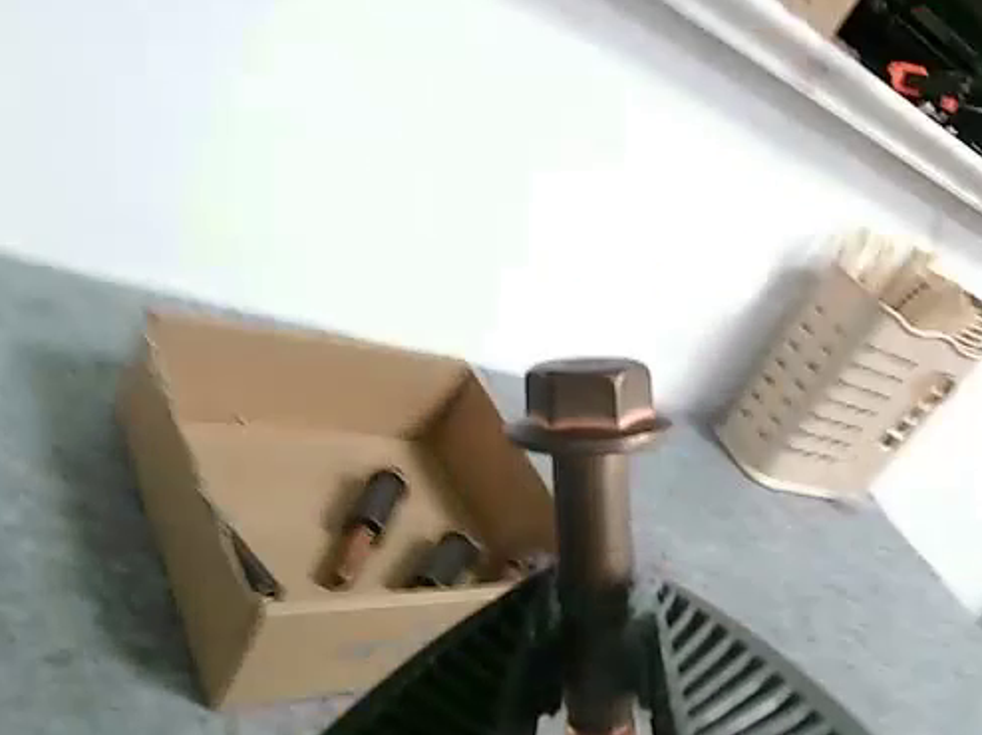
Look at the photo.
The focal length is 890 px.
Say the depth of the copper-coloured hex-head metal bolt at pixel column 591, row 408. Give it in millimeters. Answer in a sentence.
The depth of the copper-coloured hex-head metal bolt at pixel column 591, row 408 is 108 mm.
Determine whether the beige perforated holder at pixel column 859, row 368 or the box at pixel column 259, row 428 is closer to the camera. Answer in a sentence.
Of the beige perforated holder at pixel column 859, row 368 and the box at pixel column 259, row 428, the camera is closer to the box.
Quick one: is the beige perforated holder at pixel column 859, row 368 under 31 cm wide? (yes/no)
Yes
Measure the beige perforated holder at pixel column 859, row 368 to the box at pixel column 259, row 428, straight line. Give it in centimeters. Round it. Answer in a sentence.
In the real scene, the beige perforated holder at pixel column 859, row 368 and the box at pixel column 259, row 428 are separated by 43 cm, point to point.
